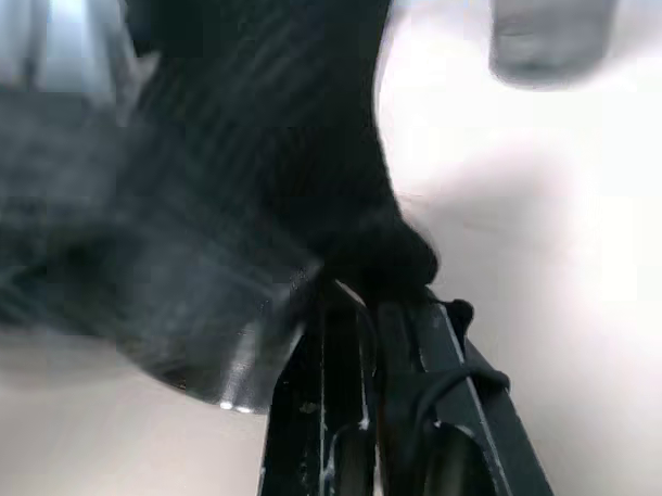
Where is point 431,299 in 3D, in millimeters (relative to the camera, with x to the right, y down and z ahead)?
(18, 9, 76)

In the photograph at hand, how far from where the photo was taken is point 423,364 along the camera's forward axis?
0.219ft

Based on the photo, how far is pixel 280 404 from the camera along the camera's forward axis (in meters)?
0.06

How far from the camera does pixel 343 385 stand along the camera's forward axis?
0.06m

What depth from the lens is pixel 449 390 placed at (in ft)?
0.20

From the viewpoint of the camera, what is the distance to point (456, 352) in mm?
68

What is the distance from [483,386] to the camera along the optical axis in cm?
6.4

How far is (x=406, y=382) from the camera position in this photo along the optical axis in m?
0.07

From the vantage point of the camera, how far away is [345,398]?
0.06 metres

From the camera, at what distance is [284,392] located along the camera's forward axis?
65 millimetres

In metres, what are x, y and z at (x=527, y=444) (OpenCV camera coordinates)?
(0.027, 0.027, 0.059)
